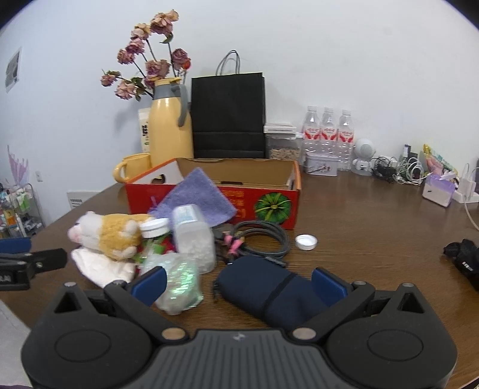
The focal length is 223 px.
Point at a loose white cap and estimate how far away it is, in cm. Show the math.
Position in the image: (305, 242)
Endpoints: (294, 242), (318, 242)
Span in pixels = 318 - 294 = 24 px
Actual span ~ 3.5 cm
Depth = focal length * actual span / span in pixels = 223 * 3.5 / 24 = 32.5 cm
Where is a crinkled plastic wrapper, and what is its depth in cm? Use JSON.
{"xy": [179, 284], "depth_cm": 20.4}
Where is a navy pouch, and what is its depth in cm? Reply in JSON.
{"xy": [269, 294], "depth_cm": 20.1}
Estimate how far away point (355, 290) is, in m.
0.078
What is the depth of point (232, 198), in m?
0.357
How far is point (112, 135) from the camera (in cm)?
89.5
